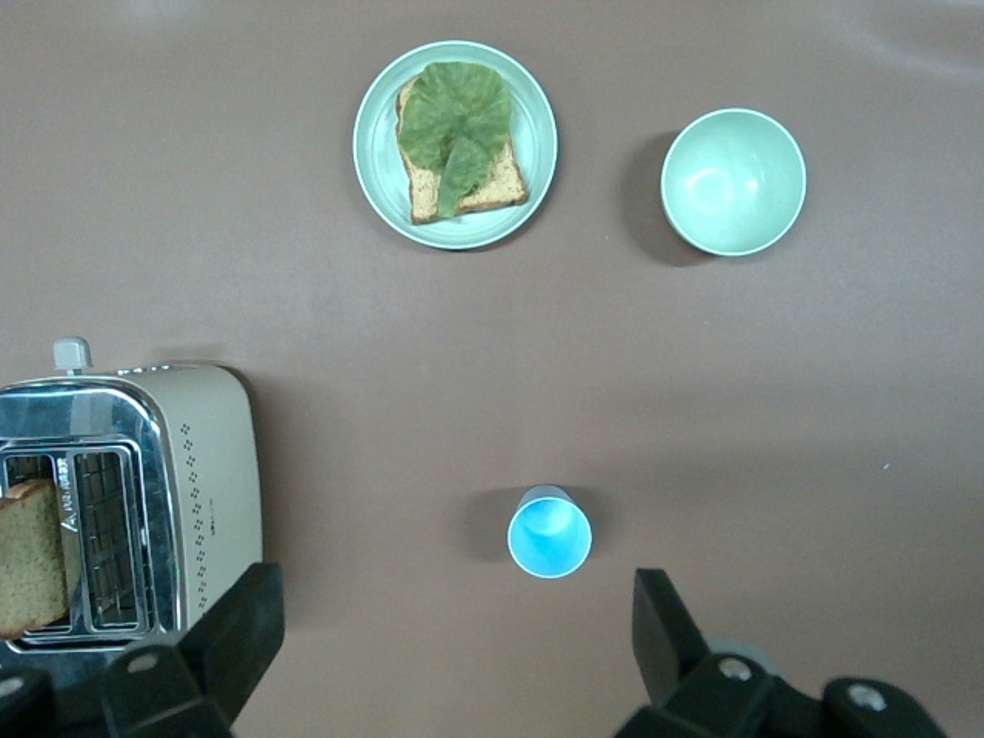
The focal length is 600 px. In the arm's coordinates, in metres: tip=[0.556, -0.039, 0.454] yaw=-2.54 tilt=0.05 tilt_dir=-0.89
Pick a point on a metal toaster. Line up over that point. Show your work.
Metal toaster: at (145, 449)
Going straight down, the gripper lands at: (489, 417)
Offset right in the image ≈ -0.259 m
Offset up in the image ≈ 0.001 m
Image right, in the arm's axes = (cos(yaw), sin(yaw)) = (cos(-2.54), sin(-2.54)) = (-0.824, -0.566)
Image up, in the arm's axes = (-sin(yaw), cos(yaw)) = (0.566, -0.824)
Move = offset right · image right + offset up · image up = -0.259 · (-0.824, -0.566) + 0.001 · (0.566, -0.824) = (0.214, 0.146) m
New position = tip + move = (0.556, -0.039) + (0.214, 0.146) = (0.770, 0.107) m
Distance to move = √(0.214² + 0.146²) = 0.259 m
Lined up before moving (within 0.02 m)? 0.259 ≥ 0.02, so no
